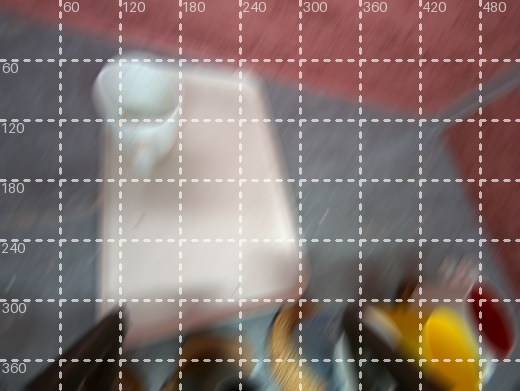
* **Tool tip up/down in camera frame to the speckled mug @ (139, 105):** Up
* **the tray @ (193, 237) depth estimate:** 0.303 metres
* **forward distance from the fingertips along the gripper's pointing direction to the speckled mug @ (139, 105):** 0.281 metres
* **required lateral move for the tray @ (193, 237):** Left
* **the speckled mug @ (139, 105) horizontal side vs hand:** Left
